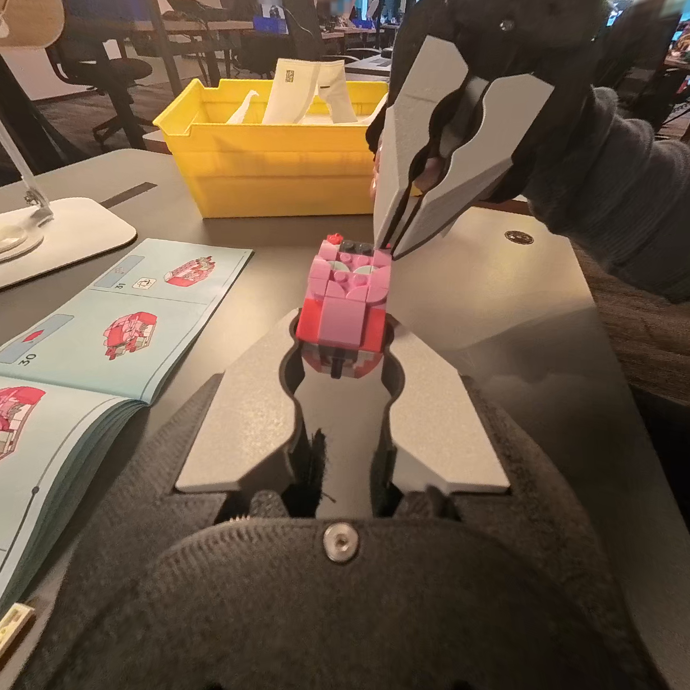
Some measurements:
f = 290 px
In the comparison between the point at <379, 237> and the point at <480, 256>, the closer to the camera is the point at <379, 237>.
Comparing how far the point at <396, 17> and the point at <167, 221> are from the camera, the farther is the point at <396, 17>.
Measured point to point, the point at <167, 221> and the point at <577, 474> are 46.7 cm apart.
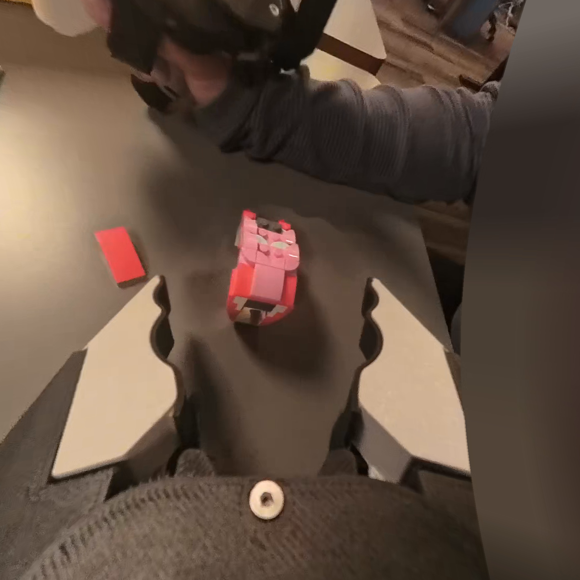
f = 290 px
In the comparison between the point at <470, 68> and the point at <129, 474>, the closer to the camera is the point at <129, 474>.
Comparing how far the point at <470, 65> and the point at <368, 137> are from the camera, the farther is the point at <470, 65>.
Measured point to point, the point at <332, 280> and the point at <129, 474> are 18.5 cm apart.
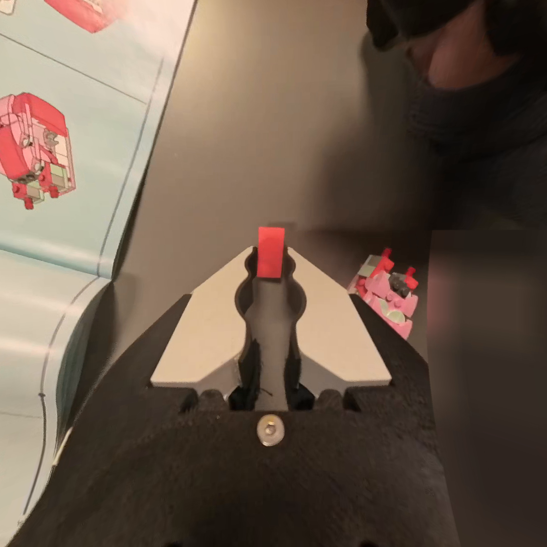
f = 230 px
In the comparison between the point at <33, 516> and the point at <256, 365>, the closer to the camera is the point at <33, 516>.
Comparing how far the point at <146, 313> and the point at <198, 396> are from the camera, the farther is the point at <146, 313>.
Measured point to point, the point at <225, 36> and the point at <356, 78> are 8.4 cm apart.
